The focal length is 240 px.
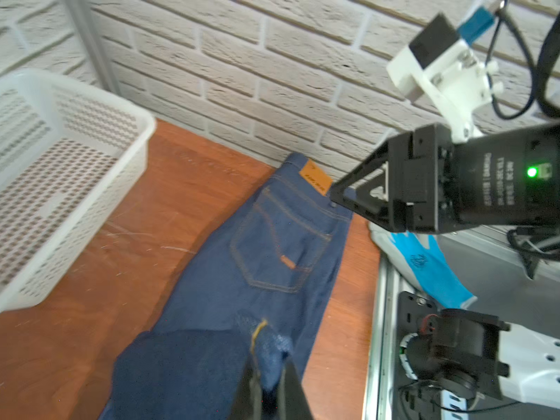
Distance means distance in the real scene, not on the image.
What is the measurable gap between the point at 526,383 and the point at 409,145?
276 millimetres

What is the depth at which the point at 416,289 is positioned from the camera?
46.3 cm

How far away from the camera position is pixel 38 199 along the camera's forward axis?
39.5 cm

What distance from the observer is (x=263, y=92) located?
19.44 inches

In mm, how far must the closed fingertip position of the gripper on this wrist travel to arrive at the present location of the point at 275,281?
319

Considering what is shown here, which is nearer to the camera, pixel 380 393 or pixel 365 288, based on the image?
pixel 380 393

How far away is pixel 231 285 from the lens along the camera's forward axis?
384 mm

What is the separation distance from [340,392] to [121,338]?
33.6cm

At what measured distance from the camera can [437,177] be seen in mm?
163

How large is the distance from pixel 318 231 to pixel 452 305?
27.3 centimetres

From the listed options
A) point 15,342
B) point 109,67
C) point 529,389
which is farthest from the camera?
point 109,67

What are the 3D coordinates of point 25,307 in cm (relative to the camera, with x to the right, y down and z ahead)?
(-34.7, 12.4, 29.8)

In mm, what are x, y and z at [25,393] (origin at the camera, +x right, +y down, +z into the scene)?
(-327, 220, 278)

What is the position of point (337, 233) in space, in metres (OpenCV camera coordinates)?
(0.109, 0.044, 0.456)

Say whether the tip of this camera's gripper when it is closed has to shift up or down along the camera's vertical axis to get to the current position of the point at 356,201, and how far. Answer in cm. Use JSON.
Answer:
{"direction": "up", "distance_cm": 6.0}

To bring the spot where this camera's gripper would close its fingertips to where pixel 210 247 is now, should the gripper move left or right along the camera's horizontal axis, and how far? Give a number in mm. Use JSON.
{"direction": "left", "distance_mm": 113}

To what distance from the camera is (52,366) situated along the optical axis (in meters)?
0.30

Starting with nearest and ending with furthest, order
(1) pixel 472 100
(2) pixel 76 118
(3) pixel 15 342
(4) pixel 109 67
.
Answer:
(1) pixel 472 100 < (3) pixel 15 342 < (2) pixel 76 118 < (4) pixel 109 67

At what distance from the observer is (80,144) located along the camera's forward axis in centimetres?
46.6

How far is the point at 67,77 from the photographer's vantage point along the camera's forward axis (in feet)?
1.43

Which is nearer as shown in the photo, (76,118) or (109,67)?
(76,118)

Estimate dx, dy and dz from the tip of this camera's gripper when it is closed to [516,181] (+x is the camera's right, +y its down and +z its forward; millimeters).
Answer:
(137, -68, 46)

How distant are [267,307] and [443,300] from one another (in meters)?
0.33

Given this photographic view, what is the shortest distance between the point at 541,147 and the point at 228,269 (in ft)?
1.20

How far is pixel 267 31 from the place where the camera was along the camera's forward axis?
407 millimetres

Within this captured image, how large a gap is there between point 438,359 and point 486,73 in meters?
0.29

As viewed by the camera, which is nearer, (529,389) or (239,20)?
(529,389)
